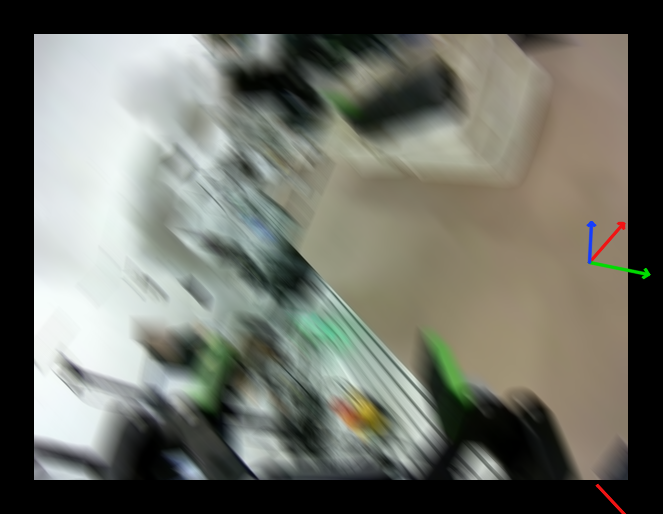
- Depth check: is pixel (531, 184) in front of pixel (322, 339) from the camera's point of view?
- yes
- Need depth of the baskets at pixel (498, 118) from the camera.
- 39.3 centimetres
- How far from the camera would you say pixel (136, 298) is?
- 400.2 centimetres
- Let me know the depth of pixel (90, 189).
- 350.6 centimetres
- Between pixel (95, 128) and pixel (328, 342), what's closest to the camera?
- pixel (328, 342)
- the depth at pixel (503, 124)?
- 39.7 centimetres
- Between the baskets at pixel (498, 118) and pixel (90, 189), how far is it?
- 462.4 centimetres
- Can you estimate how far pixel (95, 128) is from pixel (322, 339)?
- 419.0 centimetres
